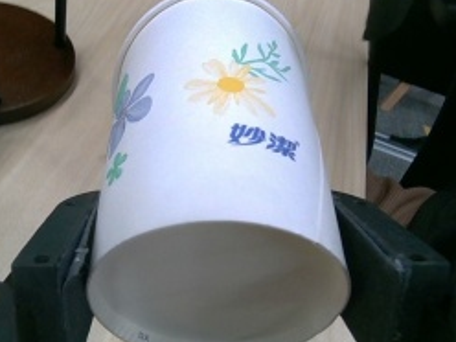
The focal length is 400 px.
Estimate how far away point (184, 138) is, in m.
0.07
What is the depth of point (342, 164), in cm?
25.7
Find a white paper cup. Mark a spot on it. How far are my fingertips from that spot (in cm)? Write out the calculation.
Where the fingertips would meet: pixel (207, 221), depth ≈ 11.4 cm
White paper cup: pixel (219, 278), depth ≈ 7.0 cm
Ahead = object depth − fingertip depth = 7.0 − 11.4 = -4.4 cm
Right of the fingertips ≈ -0.1 cm
Down from the fingertips ≈ 0.7 cm
Distance = √(ahead² + right² + down²) = √((-4.4)² + (-0.1)² + 0.7²) = 4.5 cm
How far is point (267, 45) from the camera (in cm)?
9.2
